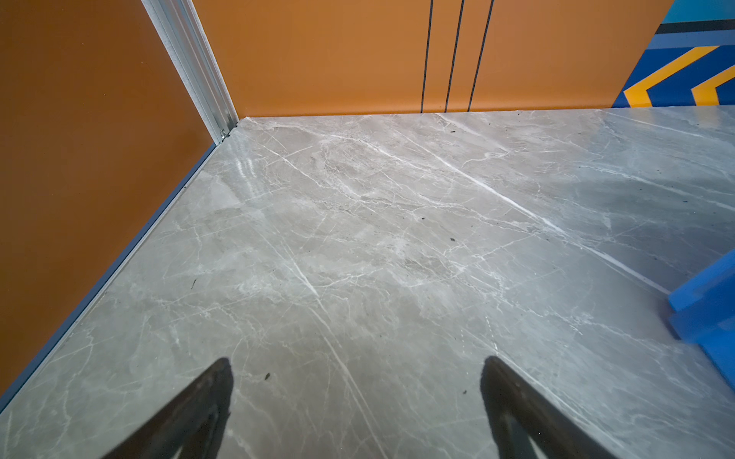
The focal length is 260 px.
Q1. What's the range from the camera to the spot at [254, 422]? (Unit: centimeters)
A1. 15 cm

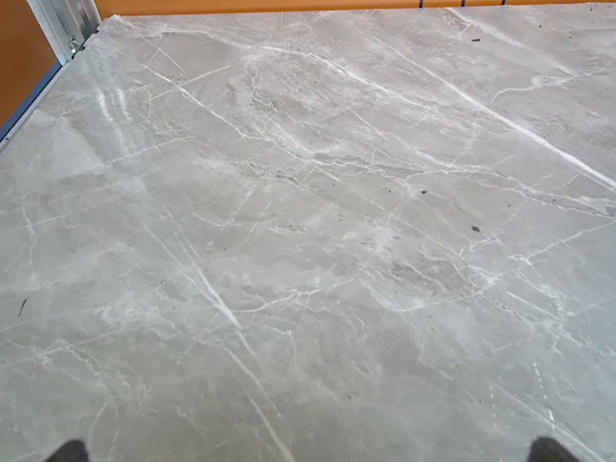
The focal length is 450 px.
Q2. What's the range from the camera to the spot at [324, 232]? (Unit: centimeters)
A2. 24 cm

